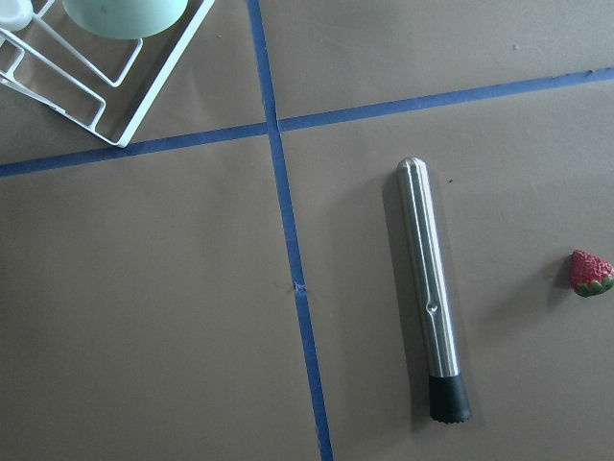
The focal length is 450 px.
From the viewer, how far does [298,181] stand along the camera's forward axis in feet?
1.192

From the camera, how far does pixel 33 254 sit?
36.1cm

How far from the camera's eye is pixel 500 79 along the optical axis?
1.195ft

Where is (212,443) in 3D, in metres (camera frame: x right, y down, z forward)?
(-0.077, 0.171, 0.364)

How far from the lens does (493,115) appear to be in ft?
1.196

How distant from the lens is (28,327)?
1.184ft

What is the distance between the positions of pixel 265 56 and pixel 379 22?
0.317 feet

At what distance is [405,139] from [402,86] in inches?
1.69

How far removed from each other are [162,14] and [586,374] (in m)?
0.415

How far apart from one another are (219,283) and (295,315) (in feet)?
0.219

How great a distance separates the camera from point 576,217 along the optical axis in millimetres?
366

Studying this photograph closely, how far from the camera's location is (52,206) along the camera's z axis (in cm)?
36.1

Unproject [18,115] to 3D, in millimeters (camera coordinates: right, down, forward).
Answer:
(-234, -95, 360)

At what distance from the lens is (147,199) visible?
1.187ft

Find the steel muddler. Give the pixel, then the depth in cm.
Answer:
(432, 299), 34.8 cm
